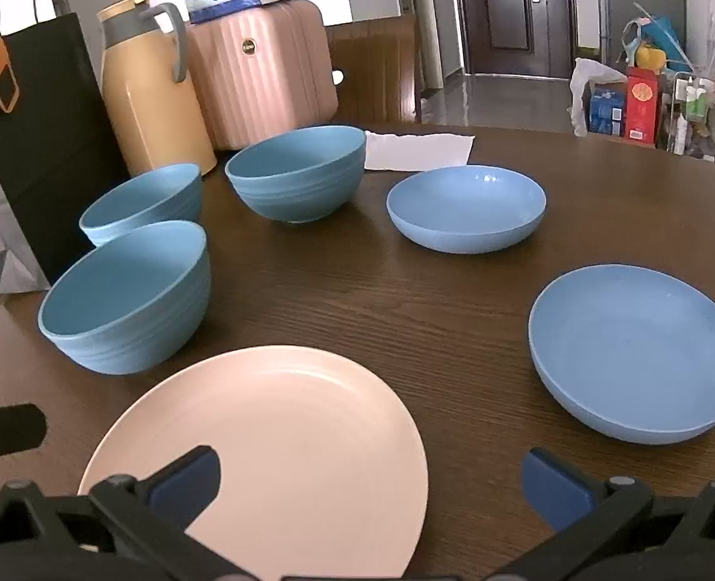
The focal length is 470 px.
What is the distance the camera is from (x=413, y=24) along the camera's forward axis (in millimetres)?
775

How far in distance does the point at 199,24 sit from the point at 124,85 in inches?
5.89

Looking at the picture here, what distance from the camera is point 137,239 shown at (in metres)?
0.383

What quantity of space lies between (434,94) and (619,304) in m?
4.133

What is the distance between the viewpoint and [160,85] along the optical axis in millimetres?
585

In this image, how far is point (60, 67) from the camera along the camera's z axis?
19.46 inches

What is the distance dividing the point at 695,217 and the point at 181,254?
0.506m

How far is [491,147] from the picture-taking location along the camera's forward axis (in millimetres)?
589

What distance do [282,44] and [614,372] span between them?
59.0 centimetres

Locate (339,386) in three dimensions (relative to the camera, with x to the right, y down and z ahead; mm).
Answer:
(-11, 56, 269)

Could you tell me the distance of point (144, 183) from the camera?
52.6 cm

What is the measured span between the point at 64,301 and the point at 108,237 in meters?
0.105

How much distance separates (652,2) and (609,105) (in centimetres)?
130.2

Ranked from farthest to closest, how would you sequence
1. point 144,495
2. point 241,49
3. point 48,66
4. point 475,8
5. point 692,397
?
point 475,8 > point 241,49 > point 48,66 > point 692,397 > point 144,495

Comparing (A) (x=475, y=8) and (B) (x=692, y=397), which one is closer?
(B) (x=692, y=397)

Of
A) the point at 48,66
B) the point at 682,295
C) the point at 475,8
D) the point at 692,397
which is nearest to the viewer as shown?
the point at 692,397

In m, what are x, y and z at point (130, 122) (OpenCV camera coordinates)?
(-0.334, -0.257, 0.600)

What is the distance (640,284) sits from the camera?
0.928ft

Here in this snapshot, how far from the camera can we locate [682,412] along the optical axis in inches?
8.30

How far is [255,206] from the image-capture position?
0.452 metres

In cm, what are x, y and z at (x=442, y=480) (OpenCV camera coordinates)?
(4.4, 9.9, 22.5)

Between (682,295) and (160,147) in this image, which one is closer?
(682,295)

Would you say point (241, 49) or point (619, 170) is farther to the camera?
point (241, 49)
